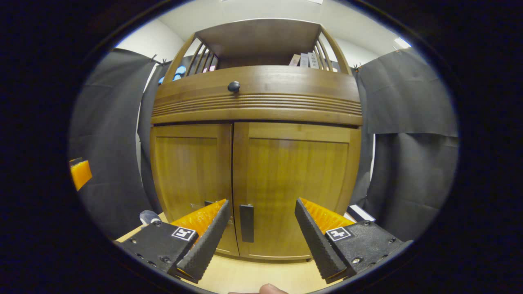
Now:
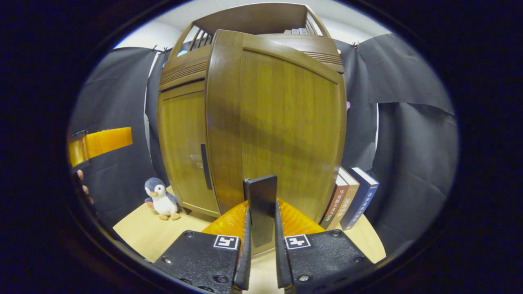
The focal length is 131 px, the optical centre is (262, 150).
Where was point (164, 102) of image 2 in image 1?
[157, 139]
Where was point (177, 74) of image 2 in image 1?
[173, 107]
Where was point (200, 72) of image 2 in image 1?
[200, 112]
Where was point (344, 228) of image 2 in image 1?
hidden
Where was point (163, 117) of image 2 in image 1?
[157, 157]
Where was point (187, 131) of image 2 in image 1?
[185, 180]
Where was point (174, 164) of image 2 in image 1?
[171, 207]
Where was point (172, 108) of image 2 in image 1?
[166, 150]
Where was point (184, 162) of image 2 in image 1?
[183, 208]
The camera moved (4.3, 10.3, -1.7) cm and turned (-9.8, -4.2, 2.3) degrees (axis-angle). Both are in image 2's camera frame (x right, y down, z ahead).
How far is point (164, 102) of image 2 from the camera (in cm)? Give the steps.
Match in image 1: (157, 139)
Lens distortion: too large to triangulate
Estimated depth ≈ 30.7 cm
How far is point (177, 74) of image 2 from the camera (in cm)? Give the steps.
Match in image 1: (173, 107)
Lens distortion: too large to triangulate
Estimated depth ≈ 27.6 cm
